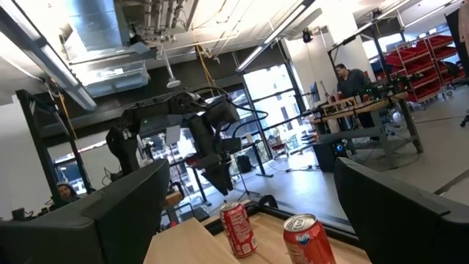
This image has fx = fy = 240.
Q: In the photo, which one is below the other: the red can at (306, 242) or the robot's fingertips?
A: the red can at (306, 242)
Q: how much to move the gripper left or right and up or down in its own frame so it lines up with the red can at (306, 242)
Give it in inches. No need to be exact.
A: 4 inches to the right, then 9 inches down
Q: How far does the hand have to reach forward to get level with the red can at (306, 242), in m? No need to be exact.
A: 0.18 metres
